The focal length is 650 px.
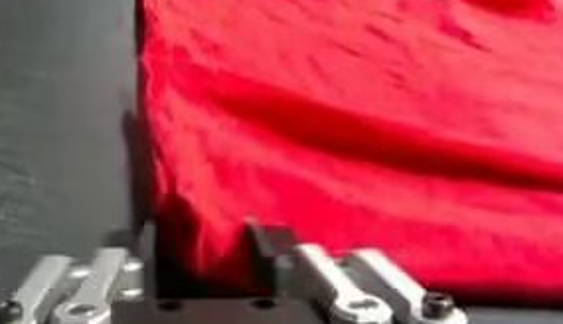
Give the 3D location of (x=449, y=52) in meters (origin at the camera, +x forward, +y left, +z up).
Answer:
(0.439, -0.108, 0.072)

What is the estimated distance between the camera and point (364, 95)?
0.35 meters

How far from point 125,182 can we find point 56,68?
0.08 m

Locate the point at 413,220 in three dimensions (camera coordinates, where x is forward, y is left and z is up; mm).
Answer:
(276, -51, -22)

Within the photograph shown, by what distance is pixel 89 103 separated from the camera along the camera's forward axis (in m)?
0.28

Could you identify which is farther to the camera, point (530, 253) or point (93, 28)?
point (93, 28)

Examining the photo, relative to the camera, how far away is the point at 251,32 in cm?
37.5

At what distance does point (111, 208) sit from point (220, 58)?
0.12 metres

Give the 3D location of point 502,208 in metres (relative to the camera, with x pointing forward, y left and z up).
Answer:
(0.310, -0.096, -0.019)

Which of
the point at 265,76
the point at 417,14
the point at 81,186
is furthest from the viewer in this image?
the point at 417,14

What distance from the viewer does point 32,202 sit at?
224 mm

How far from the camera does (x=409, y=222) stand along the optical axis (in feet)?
0.90

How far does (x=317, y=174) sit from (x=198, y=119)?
56mm

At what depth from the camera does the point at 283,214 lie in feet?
0.83

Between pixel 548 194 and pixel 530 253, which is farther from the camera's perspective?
pixel 548 194

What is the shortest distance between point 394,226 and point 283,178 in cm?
4.6

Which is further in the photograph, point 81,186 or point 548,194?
point 548,194

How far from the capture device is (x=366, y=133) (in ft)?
1.01

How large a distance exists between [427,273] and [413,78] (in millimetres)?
163

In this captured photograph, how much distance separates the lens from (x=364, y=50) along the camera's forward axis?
402 millimetres

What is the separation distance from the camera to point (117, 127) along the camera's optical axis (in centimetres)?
27.4

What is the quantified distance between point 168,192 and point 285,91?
87 millimetres

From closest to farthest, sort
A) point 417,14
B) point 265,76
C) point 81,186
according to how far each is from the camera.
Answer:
1. point 81,186
2. point 265,76
3. point 417,14
